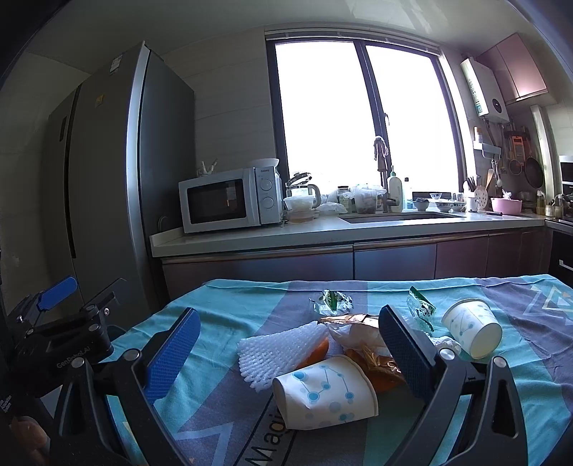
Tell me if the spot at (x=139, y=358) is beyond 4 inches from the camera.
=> no
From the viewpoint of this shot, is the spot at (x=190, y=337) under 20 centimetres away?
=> yes
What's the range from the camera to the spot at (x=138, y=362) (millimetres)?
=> 61 millimetres
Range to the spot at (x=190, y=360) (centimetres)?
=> 25.5 centimetres
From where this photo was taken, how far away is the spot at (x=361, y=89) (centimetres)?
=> 118.1 centimetres
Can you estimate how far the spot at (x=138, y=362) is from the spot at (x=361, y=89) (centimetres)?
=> 170.7 centimetres
